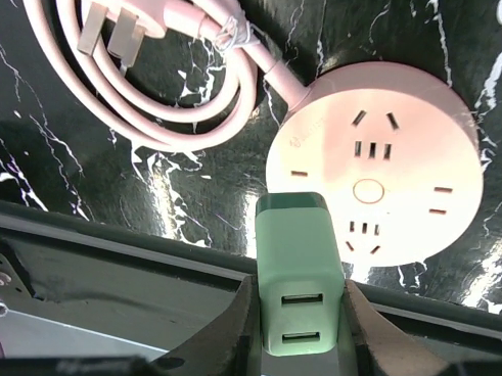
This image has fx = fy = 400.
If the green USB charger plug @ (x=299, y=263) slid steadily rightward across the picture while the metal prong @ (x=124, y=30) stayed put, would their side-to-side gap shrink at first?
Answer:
no
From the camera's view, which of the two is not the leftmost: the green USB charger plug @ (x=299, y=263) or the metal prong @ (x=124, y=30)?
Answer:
the green USB charger plug
